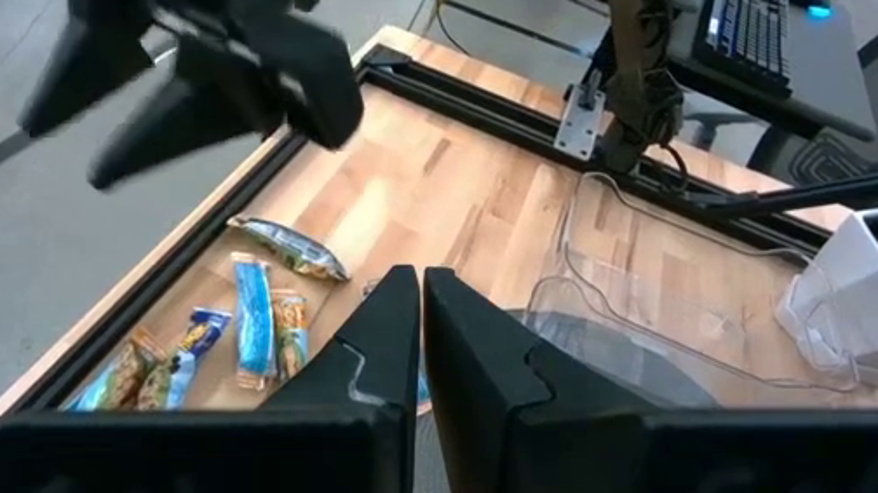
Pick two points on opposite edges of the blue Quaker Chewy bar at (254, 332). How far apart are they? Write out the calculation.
Physical size ≈ 13.0 cm
Edges: (251, 254), (257, 390)
Size in the image = √((257 - 251)² + (390 - 254)²) = 136 px
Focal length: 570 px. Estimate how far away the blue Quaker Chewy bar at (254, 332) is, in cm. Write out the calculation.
Distance from the camera = focal length × physical size / size in the image = 570 × 13.0 / 136 = 54.5 cm
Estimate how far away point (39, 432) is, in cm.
3.5
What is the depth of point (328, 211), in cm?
63.0
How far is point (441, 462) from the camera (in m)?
0.46
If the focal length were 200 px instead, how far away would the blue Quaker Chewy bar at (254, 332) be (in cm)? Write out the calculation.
Distance from the camera = focal length × physical size / size in the image = 200 × 13.0 / 136 = 19.1 cm
